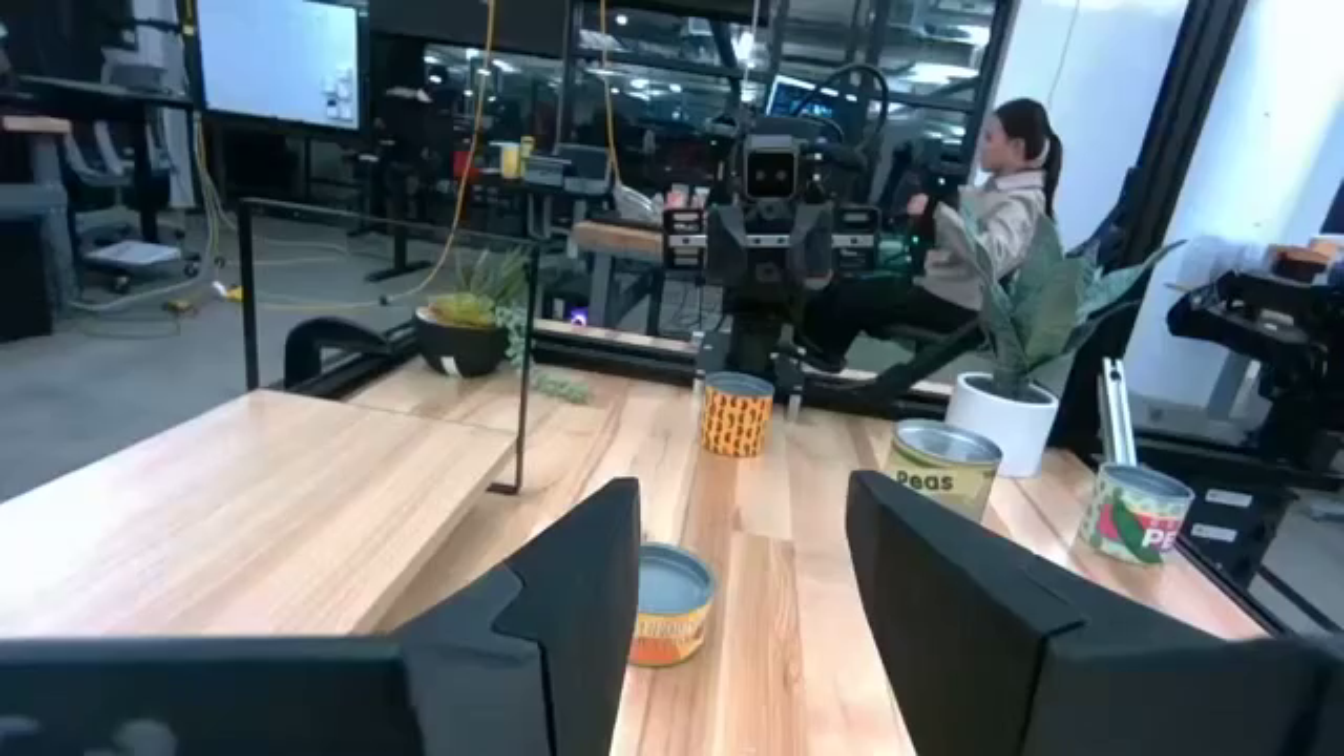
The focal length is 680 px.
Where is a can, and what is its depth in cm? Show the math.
Pixel: (946, 458)
Endpoints: (892, 449), (991, 482)
Span in pixels = sqrt((991 - 892)**2 + (482 - 449)**2) = 104 px
Physical span ~ 6.1 cm
Depth = focal length * physical span / span in pixels = 680 * 6.1 / 104 = 39.9 cm
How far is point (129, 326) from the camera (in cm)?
316.8
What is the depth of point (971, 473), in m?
0.406
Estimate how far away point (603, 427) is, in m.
0.637
